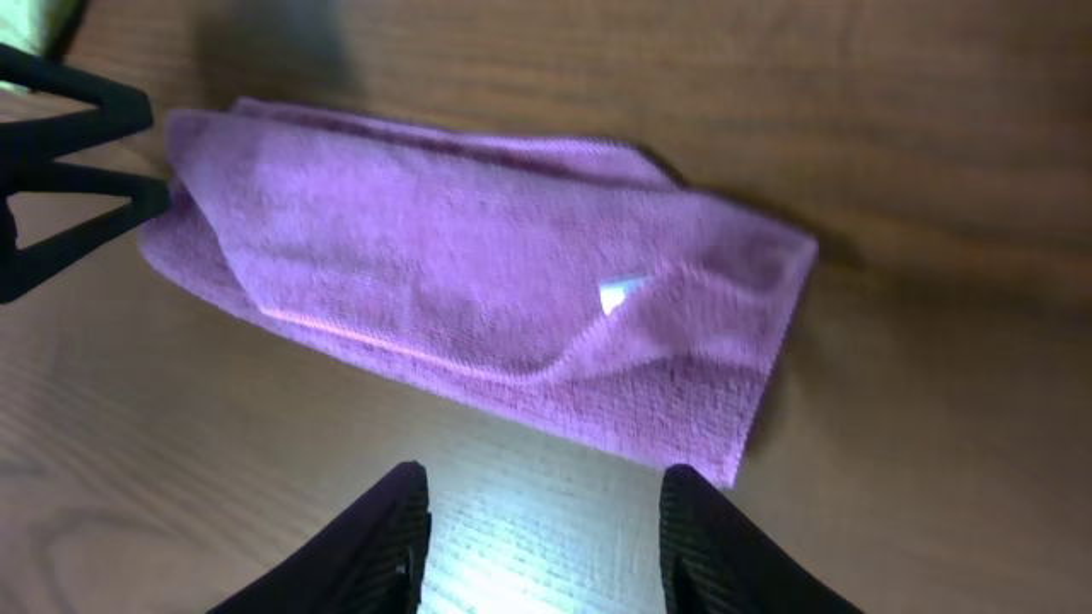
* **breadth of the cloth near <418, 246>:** 11 cm
